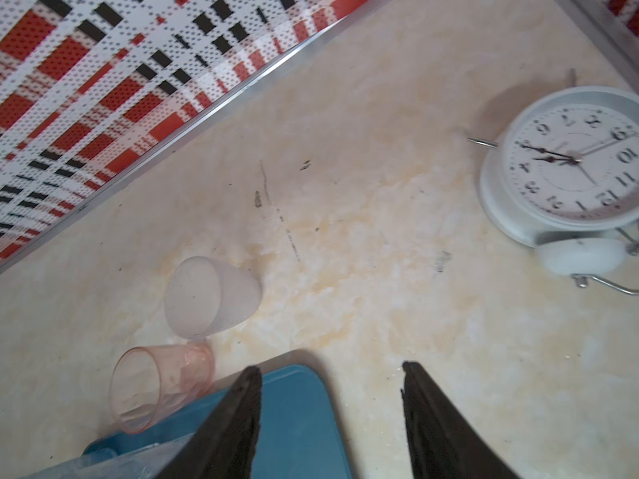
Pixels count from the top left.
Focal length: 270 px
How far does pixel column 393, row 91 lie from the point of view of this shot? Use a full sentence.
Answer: The distance between the lens and pixel column 393, row 91 is 31.2 cm.
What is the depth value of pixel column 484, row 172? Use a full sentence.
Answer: The z-distance from the camera to pixel column 484, row 172 is 24.7 cm.
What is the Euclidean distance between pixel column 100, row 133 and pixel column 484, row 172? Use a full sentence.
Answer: The straight-line distance between pixel column 100, row 133 and pixel column 484, row 172 is 57.2 cm.
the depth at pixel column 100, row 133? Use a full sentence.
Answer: Seen from the camera, pixel column 100, row 133 lies at a depth of 45.9 cm.
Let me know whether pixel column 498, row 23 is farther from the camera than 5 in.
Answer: yes
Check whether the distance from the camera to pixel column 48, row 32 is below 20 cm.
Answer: no
